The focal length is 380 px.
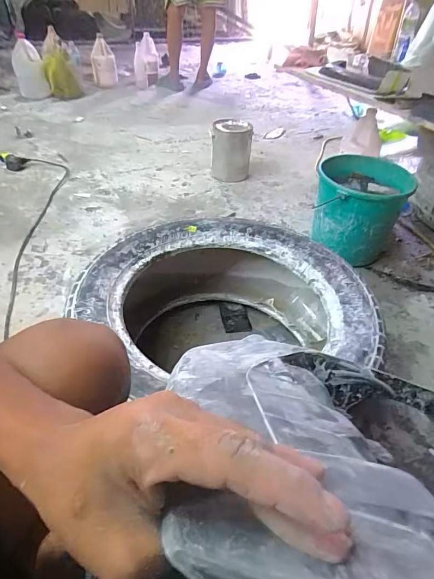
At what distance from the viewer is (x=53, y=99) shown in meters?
2.394

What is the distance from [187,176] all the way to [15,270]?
822 millimetres

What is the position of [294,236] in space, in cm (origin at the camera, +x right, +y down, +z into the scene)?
(18.4, -12.6, 91.0)

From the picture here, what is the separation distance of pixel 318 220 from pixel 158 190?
2.280ft

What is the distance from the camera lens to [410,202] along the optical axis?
1.456m

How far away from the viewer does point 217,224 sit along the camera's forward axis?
0.937 metres

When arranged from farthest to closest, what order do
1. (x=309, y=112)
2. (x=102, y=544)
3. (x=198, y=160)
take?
(x=309, y=112) > (x=198, y=160) > (x=102, y=544)

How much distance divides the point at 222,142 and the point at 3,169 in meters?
0.934

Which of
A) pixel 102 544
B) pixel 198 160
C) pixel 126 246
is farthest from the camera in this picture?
pixel 198 160

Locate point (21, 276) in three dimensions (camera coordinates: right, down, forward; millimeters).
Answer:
(-562, -38, 1113)

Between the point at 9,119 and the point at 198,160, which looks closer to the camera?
the point at 198,160

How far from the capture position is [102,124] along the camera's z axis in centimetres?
212.8

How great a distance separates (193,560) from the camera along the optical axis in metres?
0.151

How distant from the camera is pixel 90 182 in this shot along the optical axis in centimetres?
157.7

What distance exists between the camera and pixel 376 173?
121.9 cm

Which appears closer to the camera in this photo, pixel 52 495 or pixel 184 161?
pixel 52 495

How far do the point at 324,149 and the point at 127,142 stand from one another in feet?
3.338

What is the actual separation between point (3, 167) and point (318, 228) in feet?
4.481

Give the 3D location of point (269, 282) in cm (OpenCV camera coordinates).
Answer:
(14.6, -2.0, 107.3)

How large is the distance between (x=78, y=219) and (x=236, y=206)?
572 mm

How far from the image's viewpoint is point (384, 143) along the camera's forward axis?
6.826ft

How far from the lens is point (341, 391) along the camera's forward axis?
0.493 meters

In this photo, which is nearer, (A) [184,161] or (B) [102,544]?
(B) [102,544]
